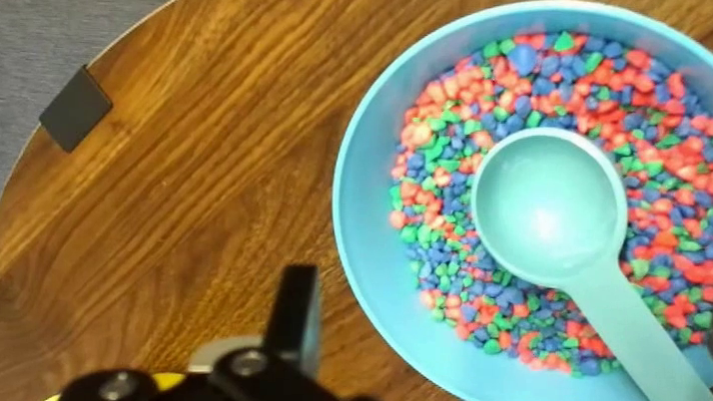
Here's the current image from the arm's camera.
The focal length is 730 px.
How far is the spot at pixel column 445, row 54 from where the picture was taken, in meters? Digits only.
0.290
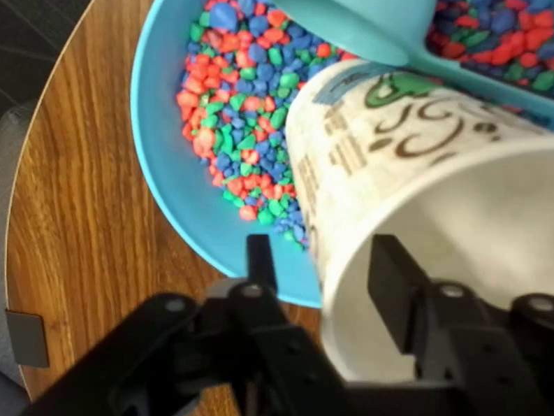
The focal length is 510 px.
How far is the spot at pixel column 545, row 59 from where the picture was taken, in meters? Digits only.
0.210
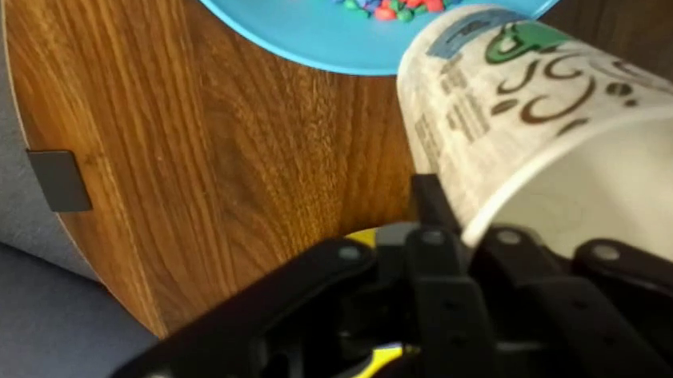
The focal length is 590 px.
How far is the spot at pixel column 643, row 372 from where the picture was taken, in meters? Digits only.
0.082
